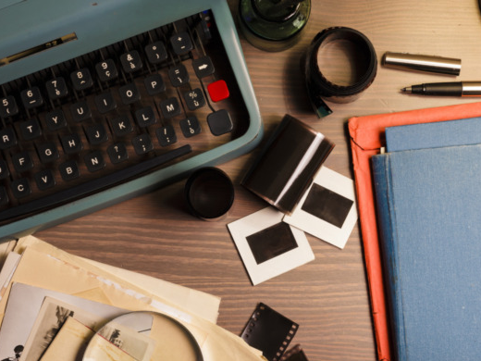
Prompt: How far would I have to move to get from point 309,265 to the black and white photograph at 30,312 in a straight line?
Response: About 21.1 centimeters

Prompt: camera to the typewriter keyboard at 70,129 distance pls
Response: About 50.1 centimeters

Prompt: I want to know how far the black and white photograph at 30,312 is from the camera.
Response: About 48.5 centimeters

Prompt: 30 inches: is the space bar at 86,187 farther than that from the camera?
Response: Nope

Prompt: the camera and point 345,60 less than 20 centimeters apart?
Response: Nope

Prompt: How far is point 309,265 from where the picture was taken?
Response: About 49.2 centimeters

